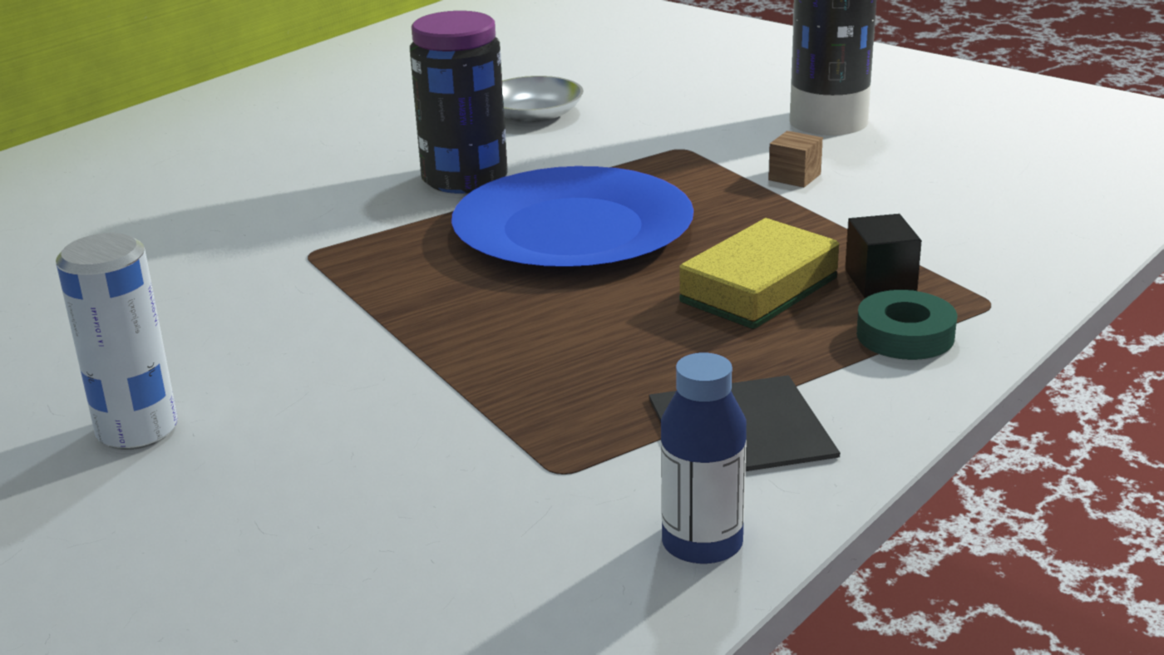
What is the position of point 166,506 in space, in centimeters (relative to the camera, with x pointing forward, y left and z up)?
(89.3, 25.3, -10.9)

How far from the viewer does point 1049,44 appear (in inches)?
143.04

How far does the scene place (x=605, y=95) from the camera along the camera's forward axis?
4.956 ft

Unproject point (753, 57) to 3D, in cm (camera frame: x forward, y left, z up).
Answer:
(160.0, -18.7, 29.5)

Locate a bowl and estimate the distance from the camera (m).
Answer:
(539,97), 1.494 m

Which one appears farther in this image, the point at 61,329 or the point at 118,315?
the point at 61,329

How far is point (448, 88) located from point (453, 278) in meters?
0.19

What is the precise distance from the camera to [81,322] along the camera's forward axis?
903mm

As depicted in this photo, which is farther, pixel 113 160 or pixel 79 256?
pixel 113 160

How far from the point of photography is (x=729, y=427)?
2.599 ft

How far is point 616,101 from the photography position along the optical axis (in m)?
1.49

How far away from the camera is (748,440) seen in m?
0.93

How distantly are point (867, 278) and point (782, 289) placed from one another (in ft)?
0.22

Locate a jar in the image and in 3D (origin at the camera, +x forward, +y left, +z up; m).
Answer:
[458,100], at (1.251, 0.105, 0.194)

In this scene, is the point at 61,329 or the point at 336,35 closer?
the point at 61,329

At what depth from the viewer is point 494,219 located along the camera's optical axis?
4.026 feet

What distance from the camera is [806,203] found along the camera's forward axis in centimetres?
125.7

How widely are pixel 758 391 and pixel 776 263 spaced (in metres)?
0.14

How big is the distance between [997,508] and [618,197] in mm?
935
